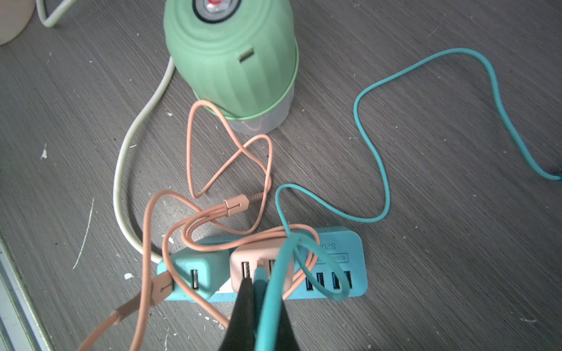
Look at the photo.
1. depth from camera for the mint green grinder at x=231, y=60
0.107 m
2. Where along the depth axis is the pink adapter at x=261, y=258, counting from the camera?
0.122 m
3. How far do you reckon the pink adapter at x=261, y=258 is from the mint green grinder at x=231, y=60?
0.108 m
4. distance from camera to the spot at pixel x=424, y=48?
0.198 m
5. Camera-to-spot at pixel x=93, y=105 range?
0.248 m
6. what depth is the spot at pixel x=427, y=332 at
0.172 m
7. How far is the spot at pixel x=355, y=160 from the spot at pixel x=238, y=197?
0.120 m
